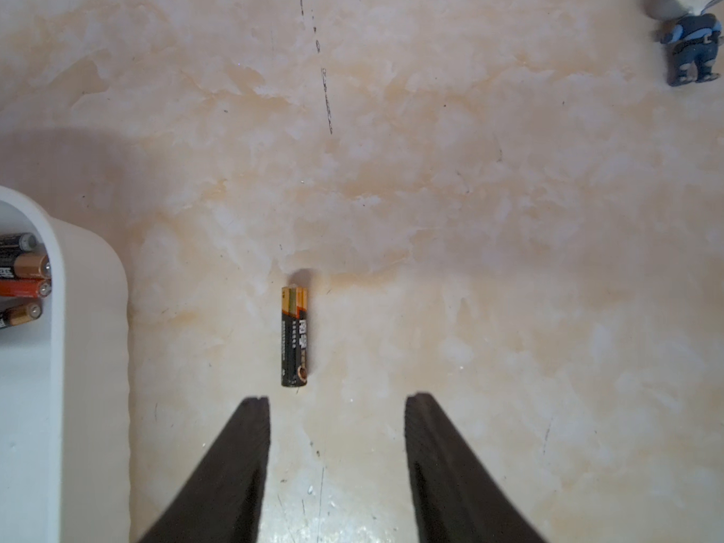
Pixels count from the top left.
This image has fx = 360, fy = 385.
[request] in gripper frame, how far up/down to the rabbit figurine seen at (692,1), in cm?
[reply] It's 10.2cm up.
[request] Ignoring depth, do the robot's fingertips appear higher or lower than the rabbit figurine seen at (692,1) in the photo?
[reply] In the photo, the robot's fingertips appear lower than the rabbit figurine seen at (692,1).
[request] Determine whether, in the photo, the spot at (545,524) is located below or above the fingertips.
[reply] In the photo, the spot at (545,524) is below the fingertips.
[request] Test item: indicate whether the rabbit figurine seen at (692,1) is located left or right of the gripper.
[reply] Right for the rabbit figurine seen at (692,1).
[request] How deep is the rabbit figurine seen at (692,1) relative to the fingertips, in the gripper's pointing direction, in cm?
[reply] Still 17.3cm.
